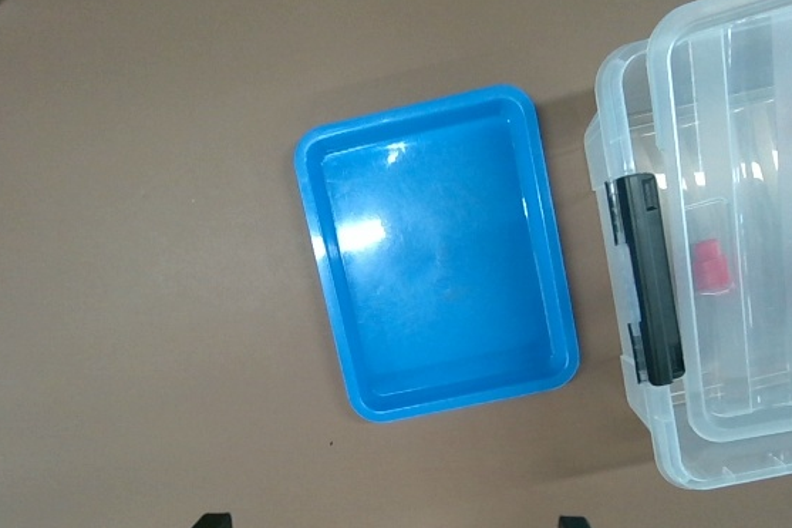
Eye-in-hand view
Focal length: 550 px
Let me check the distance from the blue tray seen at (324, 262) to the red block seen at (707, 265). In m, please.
0.428 m
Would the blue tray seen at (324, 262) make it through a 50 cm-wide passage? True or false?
true
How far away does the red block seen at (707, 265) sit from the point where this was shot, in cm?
61.6 cm
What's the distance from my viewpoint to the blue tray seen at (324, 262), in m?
0.612 m
